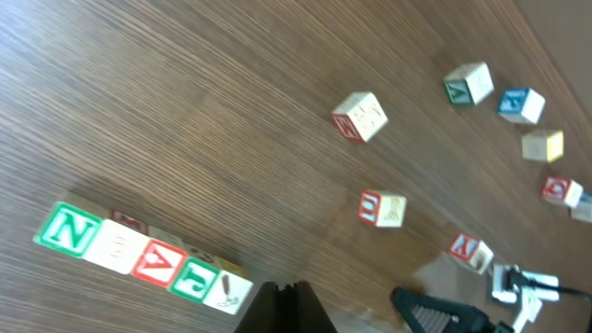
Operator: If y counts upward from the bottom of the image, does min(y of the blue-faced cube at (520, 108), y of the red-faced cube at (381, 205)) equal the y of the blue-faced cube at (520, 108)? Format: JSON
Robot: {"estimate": "no"}
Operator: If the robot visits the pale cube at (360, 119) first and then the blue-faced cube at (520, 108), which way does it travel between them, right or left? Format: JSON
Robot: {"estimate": "right"}
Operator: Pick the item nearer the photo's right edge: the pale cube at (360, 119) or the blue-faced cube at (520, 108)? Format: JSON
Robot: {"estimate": "the blue-faced cube"}
